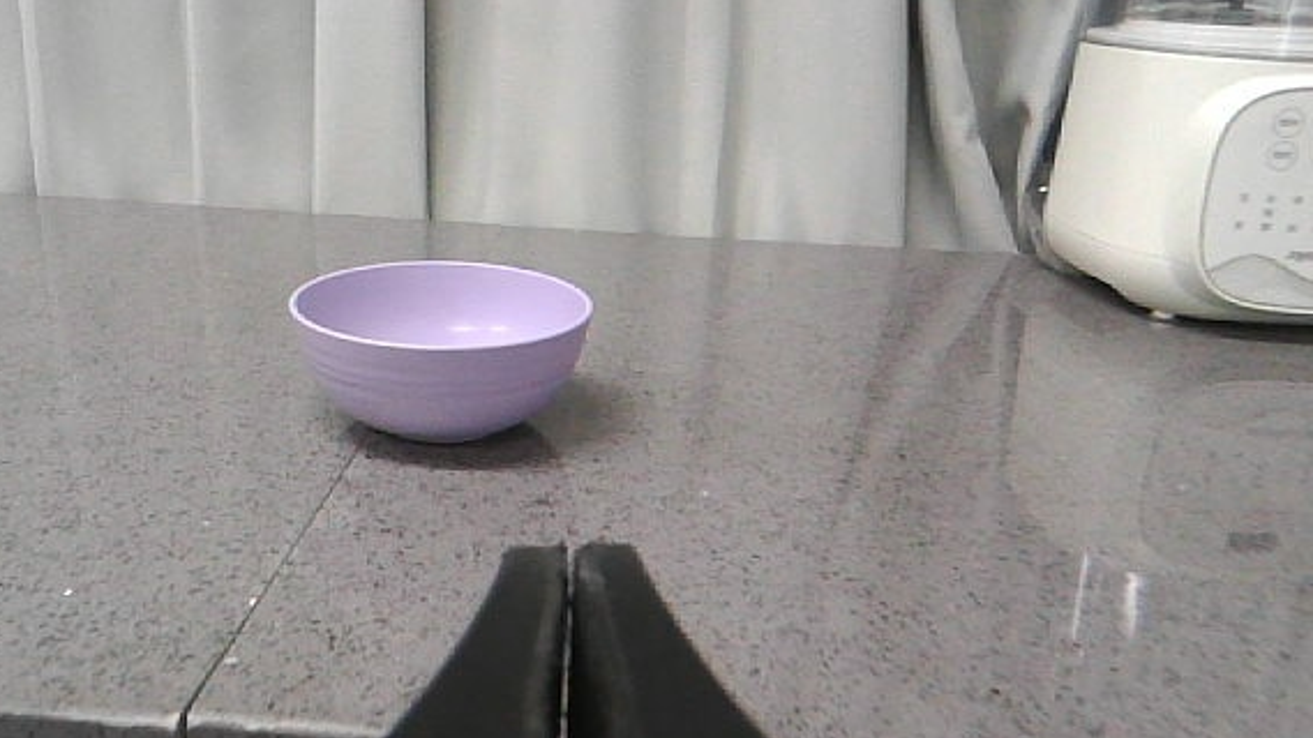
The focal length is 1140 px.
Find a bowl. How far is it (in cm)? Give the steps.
Pixel: (439, 351)
Edge pixels: (305, 351), (580, 351)
Span in pixels = 580 - 305 = 275 px
Actual span ≈ 11.5 cm
Depth = focal length × actual span / span in pixels = 1140 × 11.5 / 275 = 47.7 cm
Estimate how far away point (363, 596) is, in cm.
38.6
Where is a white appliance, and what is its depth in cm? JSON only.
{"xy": [1182, 174], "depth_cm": 68.6}
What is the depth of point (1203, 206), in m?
0.68
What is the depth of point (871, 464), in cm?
50.7
